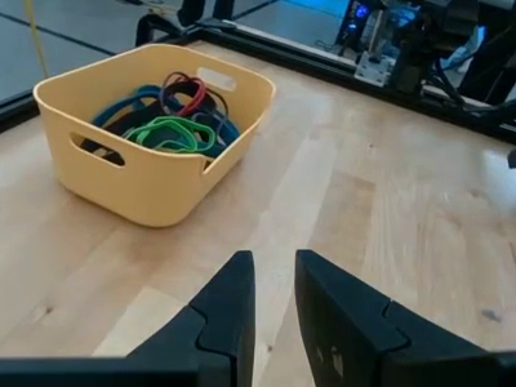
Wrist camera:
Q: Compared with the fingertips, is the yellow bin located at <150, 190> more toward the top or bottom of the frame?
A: top
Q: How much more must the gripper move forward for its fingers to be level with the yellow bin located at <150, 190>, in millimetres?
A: 175 millimetres
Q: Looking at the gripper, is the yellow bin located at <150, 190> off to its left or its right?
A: left
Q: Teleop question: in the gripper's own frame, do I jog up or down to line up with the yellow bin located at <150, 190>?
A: down
